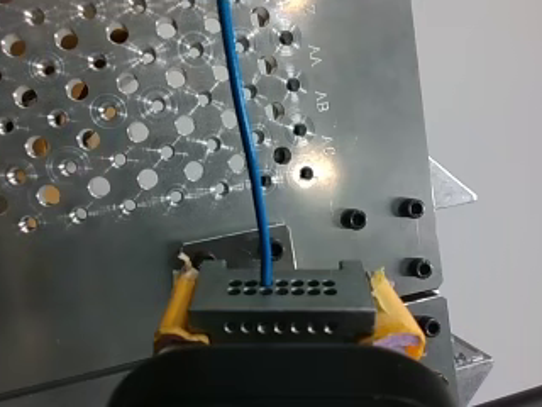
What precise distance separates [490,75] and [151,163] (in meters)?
0.199

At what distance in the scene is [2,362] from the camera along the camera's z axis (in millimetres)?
211

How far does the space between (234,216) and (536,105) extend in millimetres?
199

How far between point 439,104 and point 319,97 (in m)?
0.092

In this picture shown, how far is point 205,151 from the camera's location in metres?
0.223

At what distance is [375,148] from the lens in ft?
0.788

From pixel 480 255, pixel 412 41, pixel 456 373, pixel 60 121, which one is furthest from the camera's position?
pixel 480 255

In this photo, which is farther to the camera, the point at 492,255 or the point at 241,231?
the point at 492,255

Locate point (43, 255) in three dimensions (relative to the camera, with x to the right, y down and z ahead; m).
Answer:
(-0.094, 0.021, 0.211)

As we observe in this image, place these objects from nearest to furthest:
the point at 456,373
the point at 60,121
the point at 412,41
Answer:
the point at 60,121 → the point at 412,41 → the point at 456,373

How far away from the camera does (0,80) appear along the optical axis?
203 millimetres

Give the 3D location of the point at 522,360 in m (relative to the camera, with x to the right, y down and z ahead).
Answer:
(0.159, 0.099, 0.320)

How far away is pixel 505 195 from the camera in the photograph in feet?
0.999

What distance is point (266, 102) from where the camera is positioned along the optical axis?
0.745 ft

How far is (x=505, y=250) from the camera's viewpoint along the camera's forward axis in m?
0.308

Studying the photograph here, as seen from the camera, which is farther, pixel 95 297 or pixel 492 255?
pixel 492 255

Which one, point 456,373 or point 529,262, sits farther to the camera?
point 529,262

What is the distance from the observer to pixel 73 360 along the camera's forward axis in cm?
21.7

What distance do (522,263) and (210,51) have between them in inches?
8.91

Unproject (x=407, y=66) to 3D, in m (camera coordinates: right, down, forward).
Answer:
(0.064, -0.063, 0.240)

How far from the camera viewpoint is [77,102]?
0.210m

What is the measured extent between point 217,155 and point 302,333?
0.128 metres

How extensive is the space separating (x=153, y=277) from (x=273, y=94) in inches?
3.79
